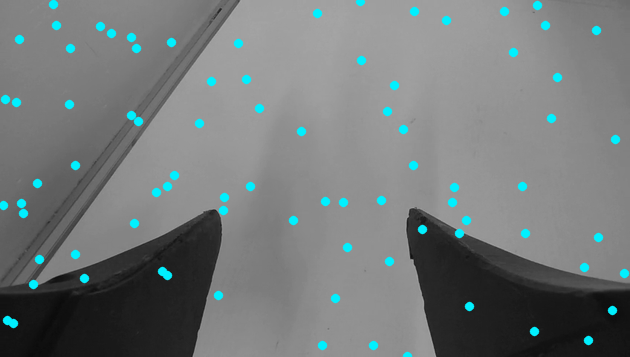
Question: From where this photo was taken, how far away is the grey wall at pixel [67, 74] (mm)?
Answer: roughly 293 mm

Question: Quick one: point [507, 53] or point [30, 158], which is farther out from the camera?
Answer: point [507, 53]

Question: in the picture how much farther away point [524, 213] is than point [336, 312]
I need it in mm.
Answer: roughly 33 mm

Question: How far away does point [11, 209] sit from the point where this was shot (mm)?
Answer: roughly 268 mm

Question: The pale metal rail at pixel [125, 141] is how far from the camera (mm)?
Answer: roughly 335 mm

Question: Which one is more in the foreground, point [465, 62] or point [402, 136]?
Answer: point [402, 136]

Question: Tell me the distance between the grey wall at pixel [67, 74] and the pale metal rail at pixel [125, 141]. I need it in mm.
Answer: roughly 77 mm

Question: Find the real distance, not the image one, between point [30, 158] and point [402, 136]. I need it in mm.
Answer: roughly 329 mm

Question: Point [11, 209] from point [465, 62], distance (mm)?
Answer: roughly 453 mm

